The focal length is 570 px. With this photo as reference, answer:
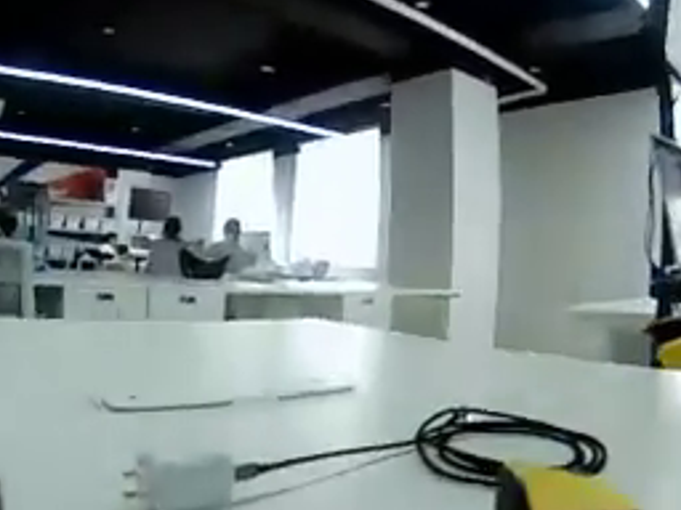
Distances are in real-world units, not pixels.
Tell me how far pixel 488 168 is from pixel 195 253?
9.457 feet

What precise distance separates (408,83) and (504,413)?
495.9 centimetres

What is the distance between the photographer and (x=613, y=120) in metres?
4.80

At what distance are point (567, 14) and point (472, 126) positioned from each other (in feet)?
4.76

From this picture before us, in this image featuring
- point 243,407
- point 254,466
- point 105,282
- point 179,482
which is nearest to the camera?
point 179,482

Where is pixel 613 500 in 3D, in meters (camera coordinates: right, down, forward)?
(0.054, 0.047, 0.091)

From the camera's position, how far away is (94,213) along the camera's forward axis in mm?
5265

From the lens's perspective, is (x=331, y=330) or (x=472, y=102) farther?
(x=472, y=102)

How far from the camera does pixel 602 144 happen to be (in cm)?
483.9

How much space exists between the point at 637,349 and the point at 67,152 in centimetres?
543.4

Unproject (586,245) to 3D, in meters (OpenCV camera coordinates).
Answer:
(2.286, -0.057, 4.820)

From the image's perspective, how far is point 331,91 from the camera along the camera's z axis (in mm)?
5558

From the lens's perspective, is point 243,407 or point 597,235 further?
point 597,235

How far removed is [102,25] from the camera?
150.35 inches

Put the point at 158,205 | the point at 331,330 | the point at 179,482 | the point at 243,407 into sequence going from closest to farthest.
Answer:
the point at 179,482 → the point at 243,407 → the point at 331,330 → the point at 158,205

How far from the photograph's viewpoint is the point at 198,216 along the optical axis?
5.79 metres

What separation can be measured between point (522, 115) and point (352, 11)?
241.7 centimetres

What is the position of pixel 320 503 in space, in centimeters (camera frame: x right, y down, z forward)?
(-0.7, 15.1, 31.8)

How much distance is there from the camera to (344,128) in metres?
6.00

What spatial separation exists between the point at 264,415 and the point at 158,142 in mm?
5639

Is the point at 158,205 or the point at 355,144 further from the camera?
the point at 355,144

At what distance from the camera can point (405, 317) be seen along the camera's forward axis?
435.0 centimetres

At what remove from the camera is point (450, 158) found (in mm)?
4783
